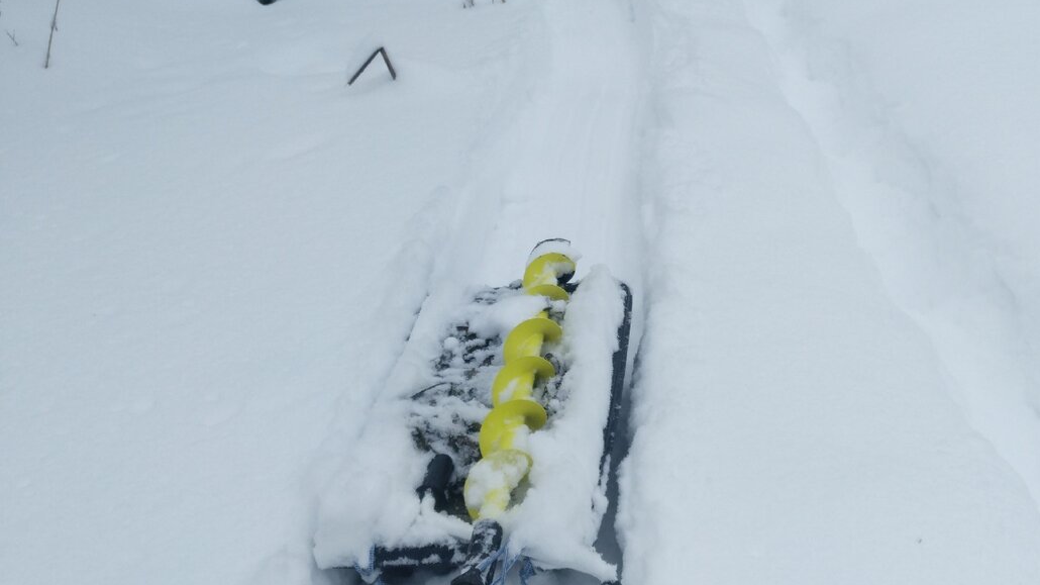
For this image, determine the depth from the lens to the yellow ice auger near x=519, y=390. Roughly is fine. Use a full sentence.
The distance from the camera to the yellow ice auger near x=519, y=390 is 192 cm.
